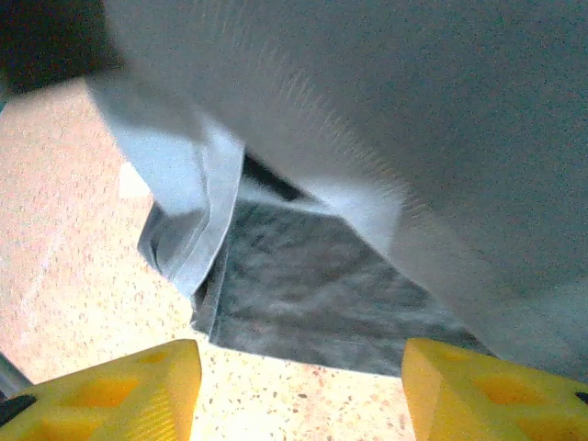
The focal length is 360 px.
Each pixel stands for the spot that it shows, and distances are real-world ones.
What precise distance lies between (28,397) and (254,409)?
163mm

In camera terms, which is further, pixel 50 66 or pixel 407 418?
pixel 407 418

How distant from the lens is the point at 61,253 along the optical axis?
1.157 feet

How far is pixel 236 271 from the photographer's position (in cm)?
24.0

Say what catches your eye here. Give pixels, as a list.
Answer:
- hem (220, 193)

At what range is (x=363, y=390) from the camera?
0.598ft

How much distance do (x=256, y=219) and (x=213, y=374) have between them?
0.104 metres

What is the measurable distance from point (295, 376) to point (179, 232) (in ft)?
0.340

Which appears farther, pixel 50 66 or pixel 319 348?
pixel 319 348

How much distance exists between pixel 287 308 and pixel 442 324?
0.087m

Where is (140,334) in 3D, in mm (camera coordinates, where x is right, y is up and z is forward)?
(-116, -83, 267)

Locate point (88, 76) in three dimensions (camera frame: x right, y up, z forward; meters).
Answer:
(-0.045, 0.032, 0.078)

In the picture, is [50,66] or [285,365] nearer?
[50,66]

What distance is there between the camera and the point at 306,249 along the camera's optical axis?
224mm

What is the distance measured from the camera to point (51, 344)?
0.314m

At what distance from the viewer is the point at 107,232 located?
0.327m

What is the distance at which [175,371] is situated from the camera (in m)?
0.078

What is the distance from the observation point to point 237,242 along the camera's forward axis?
24.9 cm
